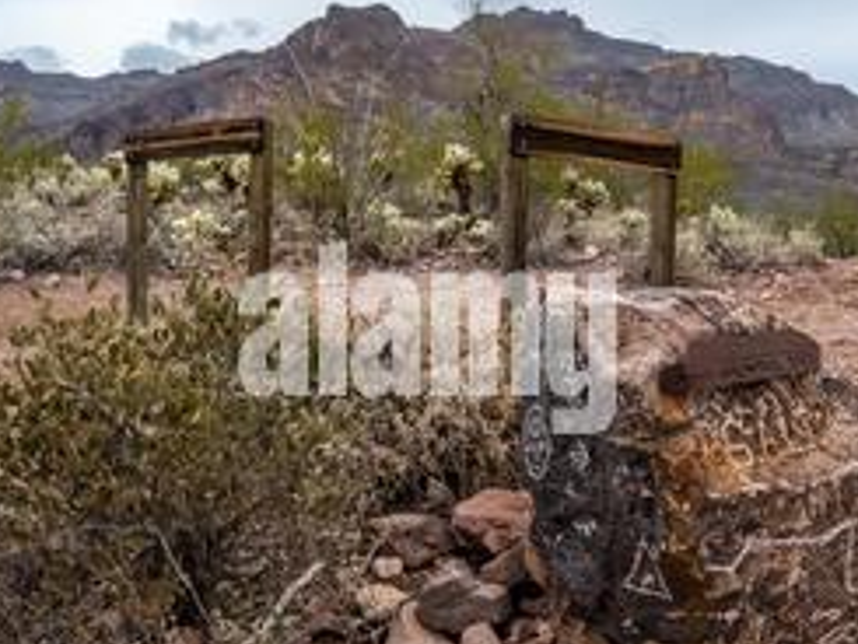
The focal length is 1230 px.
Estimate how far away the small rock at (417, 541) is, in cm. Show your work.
Opposite edges: (374, 535), (451, 535)
Physical span: about 20.5 cm
Span in pixels = 451 - 374 = 77 px
Depth = focal length * physical span / span in pixels = 1230 * 20.5 / 77 = 327.5 cm
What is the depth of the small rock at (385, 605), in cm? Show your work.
Opposite edges: (354, 599), (410, 599)
Physical span: about 13.6 cm
Span in pixels = 410 - 354 = 56 px
Depth = focal length * physical span / span in pixels = 1230 * 13.6 / 56 = 298.7 cm
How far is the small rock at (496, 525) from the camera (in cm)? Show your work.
Opposite edges: (451, 519), (531, 519)
Physical span: about 21.6 cm
Span in pixels = 531 - 451 = 80 px
Depth = focal length * physical span / span in pixels = 1230 * 21.6 / 80 = 332.1 cm
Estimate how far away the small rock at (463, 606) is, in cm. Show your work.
Opposite edges: (416, 601), (511, 601)
Physical span: about 22.8 cm
Span in pixels = 511 - 416 = 95 px
Depth = focal length * physical span / span in pixels = 1230 * 22.8 / 95 = 295.2 cm
